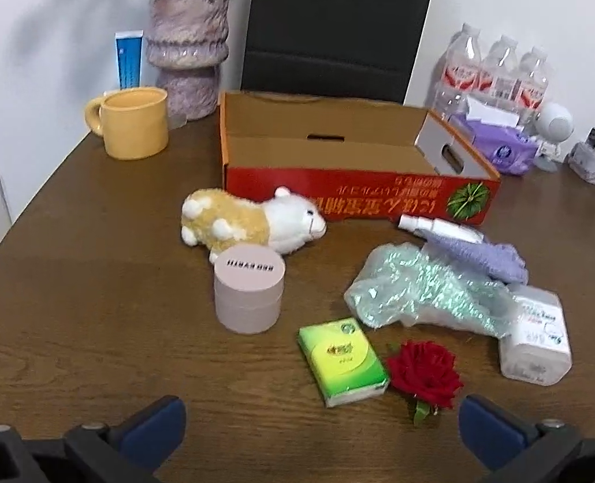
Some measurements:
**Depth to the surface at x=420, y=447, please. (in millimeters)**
275

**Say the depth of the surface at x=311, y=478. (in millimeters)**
251

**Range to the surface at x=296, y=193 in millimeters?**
453

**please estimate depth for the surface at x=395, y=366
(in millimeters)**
308

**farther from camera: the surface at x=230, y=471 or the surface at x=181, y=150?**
surface at x=181, y=150

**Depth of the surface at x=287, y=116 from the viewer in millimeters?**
633

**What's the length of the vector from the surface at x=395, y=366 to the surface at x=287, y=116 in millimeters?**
439

